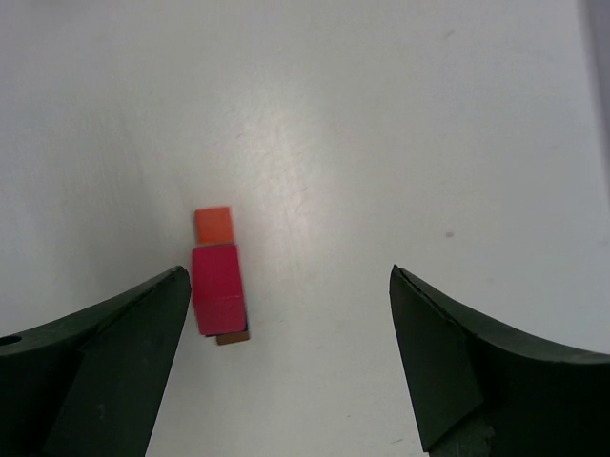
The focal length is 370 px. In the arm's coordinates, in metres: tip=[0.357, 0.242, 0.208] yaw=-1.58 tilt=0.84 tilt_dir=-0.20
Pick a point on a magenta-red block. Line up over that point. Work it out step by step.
Magenta-red block: at (219, 304)
Where the gripper would land: (253, 237)
Error right in the image ≈ -0.030 m
Error up in the image ≈ -0.033 m
Image right, in the arm's axes = (cos(yaw), sin(yaw)) = (cos(-1.58), sin(-1.58)) = (-0.009, -1.000)
Image up, in the arm's axes = (-sin(yaw), cos(yaw)) = (1.000, -0.009)
Move = error right × image right + error up × image up = -0.030 × (-0.009, -1.000) + (-0.033) × (1.000, -0.009) = (-0.033, 0.030) m
Target = tip + move = (0.357, 0.242) + (-0.033, 0.030) = (0.324, 0.272) m
Distance to move = √((-0.033)² + 0.030²) = 0.045 m
Lined up before the move (within 0.02 m)? 0.045 ≥ 0.02, so no
